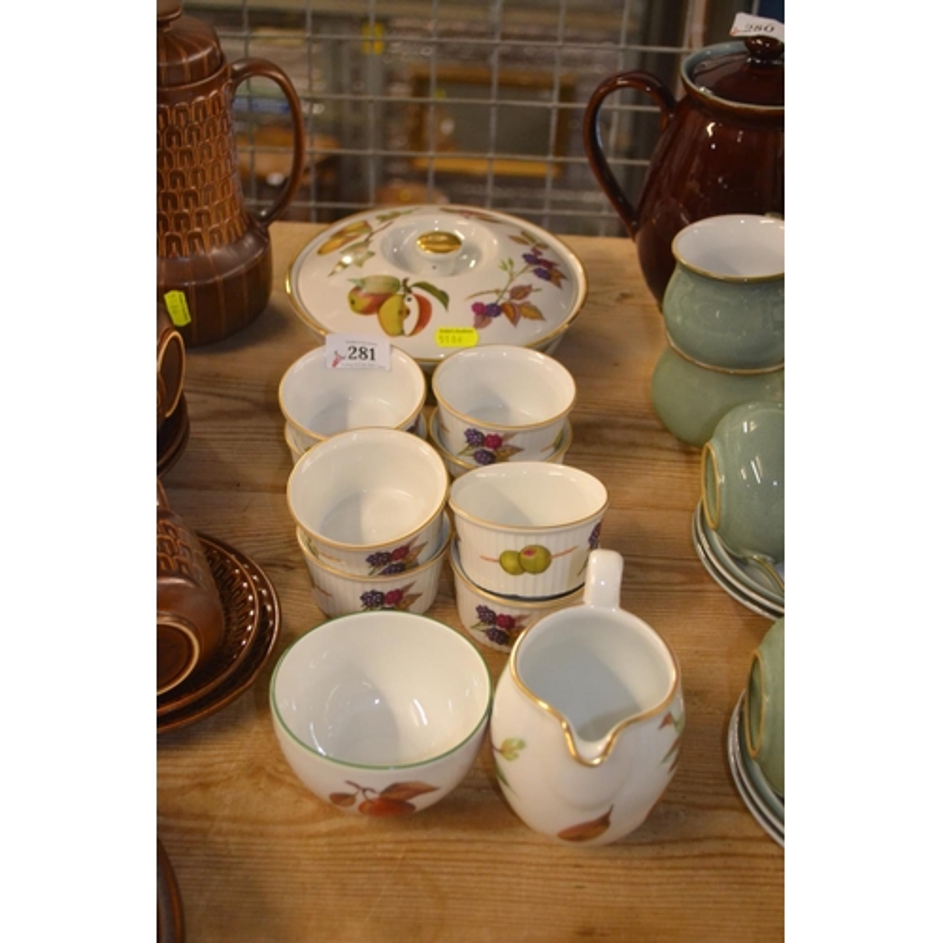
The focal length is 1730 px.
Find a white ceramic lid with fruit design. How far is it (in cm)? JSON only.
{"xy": [438, 281], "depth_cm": 117.5}
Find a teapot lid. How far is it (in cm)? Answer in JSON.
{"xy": [740, 72], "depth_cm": 116.9}
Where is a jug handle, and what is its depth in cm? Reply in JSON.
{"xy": [596, 140], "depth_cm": 122.9}
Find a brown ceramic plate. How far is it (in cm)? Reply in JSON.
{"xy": [249, 657], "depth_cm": 98.3}
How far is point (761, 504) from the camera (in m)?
1.007
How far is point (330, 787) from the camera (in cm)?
89.4
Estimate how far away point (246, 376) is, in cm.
121.2
